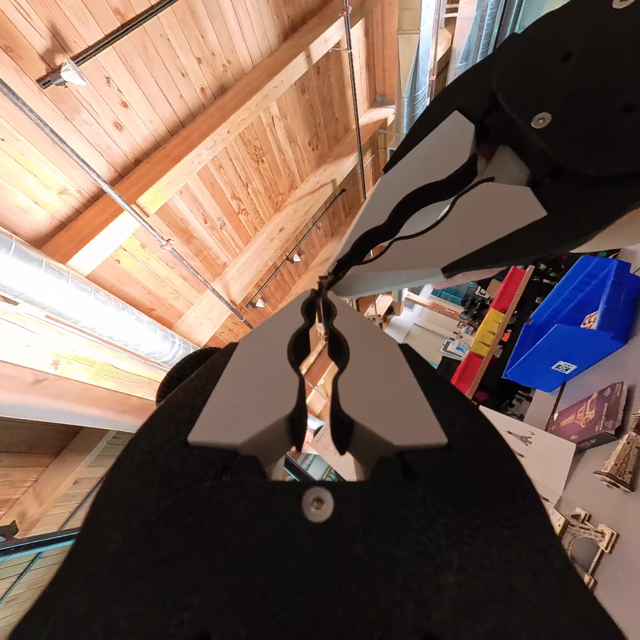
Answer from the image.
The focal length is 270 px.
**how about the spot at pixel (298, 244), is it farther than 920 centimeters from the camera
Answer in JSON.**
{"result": false}

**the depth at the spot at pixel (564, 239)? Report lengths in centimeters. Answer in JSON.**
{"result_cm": 9.6}

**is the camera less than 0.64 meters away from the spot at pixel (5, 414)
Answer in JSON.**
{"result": false}

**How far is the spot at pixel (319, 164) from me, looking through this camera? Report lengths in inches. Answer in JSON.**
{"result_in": 140.7}

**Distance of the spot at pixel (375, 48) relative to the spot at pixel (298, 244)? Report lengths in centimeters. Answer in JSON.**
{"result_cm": 266.4}

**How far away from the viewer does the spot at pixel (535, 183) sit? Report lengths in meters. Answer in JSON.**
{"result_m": 0.105}

